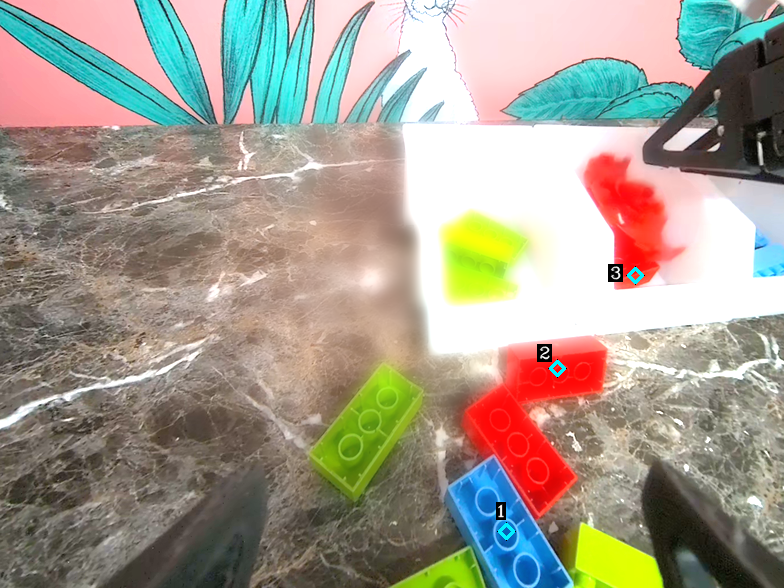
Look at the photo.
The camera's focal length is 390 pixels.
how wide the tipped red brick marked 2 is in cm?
3.7 centimetres

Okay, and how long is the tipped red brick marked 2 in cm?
6.9 centimetres

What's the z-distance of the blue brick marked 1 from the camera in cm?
19.7 centimetres

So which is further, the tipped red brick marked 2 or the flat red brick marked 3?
The flat red brick

